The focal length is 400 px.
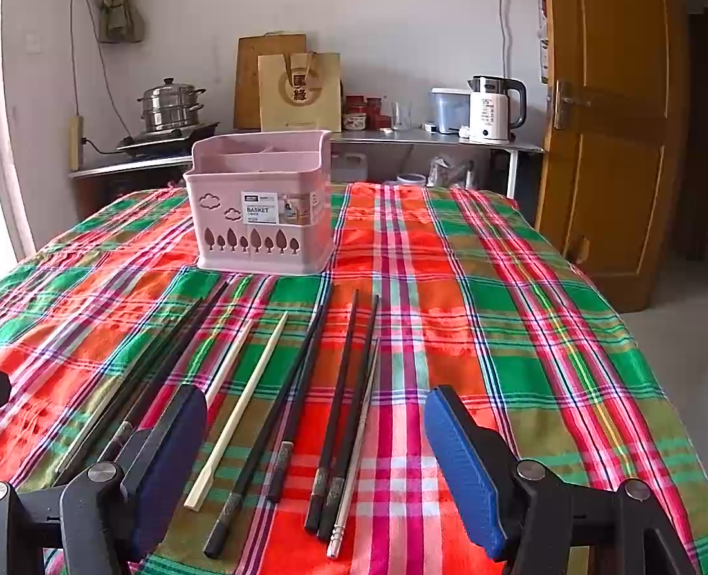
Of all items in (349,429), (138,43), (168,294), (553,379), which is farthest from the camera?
(138,43)

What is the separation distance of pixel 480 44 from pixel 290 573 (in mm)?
1898

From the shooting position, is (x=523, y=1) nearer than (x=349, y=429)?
No

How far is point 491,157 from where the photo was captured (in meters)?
1.627

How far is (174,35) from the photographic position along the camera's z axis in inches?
57.31

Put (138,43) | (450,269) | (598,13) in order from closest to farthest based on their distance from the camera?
(450,269) → (598,13) → (138,43)

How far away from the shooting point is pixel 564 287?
1.244ft

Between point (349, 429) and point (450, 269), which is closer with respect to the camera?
point (349, 429)

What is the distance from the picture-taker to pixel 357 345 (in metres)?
0.307

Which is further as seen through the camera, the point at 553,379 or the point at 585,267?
the point at 585,267

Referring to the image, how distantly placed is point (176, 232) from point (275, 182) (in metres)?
0.231

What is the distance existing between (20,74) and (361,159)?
144.8cm

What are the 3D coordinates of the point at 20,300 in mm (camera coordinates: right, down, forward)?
(-403, 14, 356)

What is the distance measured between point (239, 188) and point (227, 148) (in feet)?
0.356

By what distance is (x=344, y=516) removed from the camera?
0.574ft

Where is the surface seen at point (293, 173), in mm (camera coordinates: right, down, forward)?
(-56, -109, 363)

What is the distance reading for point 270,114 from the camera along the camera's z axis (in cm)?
140.0

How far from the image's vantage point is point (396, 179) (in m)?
1.718

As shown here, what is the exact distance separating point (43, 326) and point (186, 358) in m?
0.189

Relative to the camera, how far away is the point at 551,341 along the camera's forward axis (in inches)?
12.07

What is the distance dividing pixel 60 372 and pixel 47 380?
0.051 feet

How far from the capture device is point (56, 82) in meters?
1.088

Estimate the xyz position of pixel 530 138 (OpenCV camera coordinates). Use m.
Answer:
(0.736, -0.606, 1.437)
